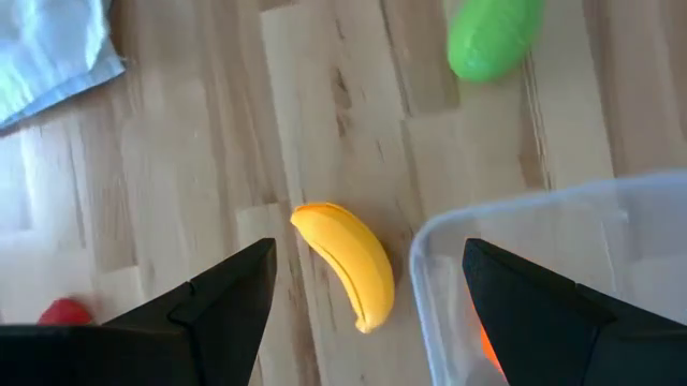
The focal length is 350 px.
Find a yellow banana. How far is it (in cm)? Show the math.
Location: (337, 235)
Edges: (317, 203), (387, 316)
Span in the image = √((387 - 317)² + (316 - 203)²) = 133 px
Physical span ≈ 8.7 cm
Depth = focal length × physical span / span in the image = 350 × 8.7 / 133 = 22.9 cm
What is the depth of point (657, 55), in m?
0.217
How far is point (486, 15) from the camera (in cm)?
19.7
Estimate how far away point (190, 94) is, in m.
0.260
